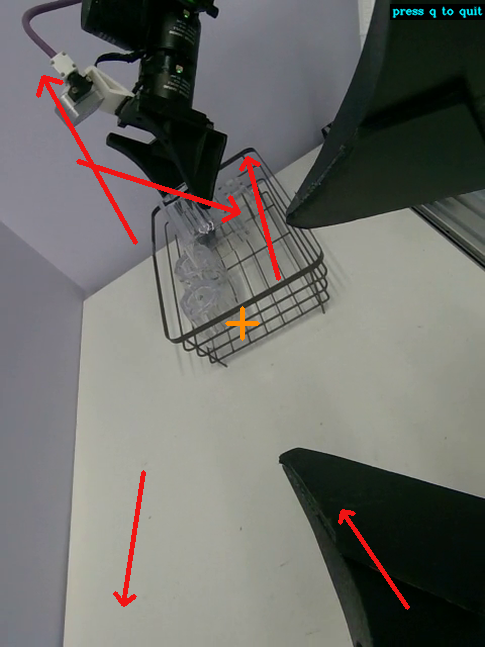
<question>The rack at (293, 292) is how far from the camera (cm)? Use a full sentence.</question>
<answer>The z-distance from the camera to the rack at (293, 292) is 59.7cm.</answer>
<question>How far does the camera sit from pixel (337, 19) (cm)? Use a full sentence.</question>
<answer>From where the picture was taken, pixel (337, 19) is about 77.7cm away.</answer>
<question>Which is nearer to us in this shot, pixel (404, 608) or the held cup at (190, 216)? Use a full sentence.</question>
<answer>Between pixel (404, 608) and the held cup at (190, 216), the one that comes first in depth is pixel (404, 608).</answer>
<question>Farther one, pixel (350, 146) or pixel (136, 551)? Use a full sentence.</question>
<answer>Ranking pixel (350, 146) and pixel (136, 551) by depth, the farther comes out as pixel (136, 551).</answer>
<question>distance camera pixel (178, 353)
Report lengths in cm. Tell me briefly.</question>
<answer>The camera depth at pixel (178, 353) is 70.7cm.</answer>
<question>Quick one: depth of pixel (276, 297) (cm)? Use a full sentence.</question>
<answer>From where the picture was taken, pixel (276, 297) is about 67.1cm away.</answer>
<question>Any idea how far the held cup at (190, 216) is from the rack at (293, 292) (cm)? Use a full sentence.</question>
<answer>The held cup at (190, 216) and the rack at (293, 292) are 20.2cm apart.</answer>
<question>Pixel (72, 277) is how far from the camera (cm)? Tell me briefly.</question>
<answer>The z-distance from the camera to pixel (72, 277) is 99.5cm.</answer>
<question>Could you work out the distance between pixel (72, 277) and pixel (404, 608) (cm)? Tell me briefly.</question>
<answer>As the crow flies, pixel (72, 277) to pixel (404, 608) is 105.0cm.</answer>
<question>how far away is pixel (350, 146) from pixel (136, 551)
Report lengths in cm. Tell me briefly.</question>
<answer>The 3D distance between pixel (136, 551) and pixel (350, 146) comes to 57.8cm.</answer>
